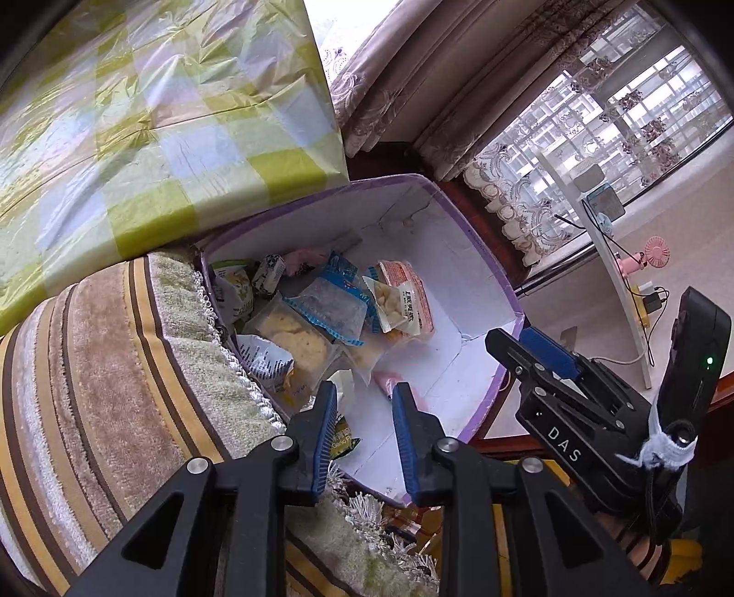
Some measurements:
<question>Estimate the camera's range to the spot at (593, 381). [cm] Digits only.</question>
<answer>14.1</answer>
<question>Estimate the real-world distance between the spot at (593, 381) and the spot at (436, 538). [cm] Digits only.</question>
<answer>57.2</answer>
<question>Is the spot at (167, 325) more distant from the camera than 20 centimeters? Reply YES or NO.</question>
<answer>NO</answer>
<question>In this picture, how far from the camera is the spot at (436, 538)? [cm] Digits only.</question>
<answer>48.2</answer>
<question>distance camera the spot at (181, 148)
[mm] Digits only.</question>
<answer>155</answer>
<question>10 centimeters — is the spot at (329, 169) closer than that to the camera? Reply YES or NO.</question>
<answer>NO</answer>
